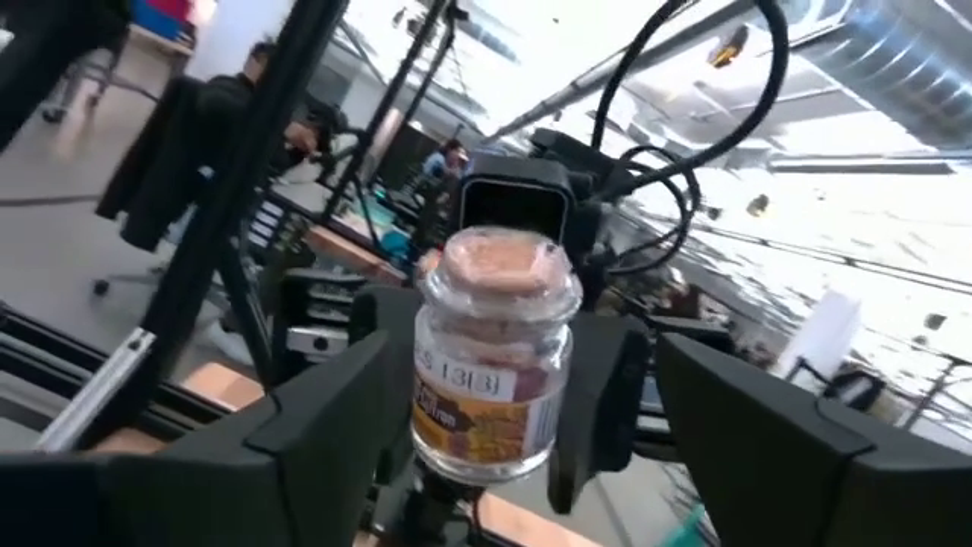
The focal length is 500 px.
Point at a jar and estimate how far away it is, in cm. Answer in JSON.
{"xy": [501, 286], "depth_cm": 10.7}
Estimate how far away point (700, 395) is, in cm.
8.8
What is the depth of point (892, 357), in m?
3.840
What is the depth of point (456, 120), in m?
4.438
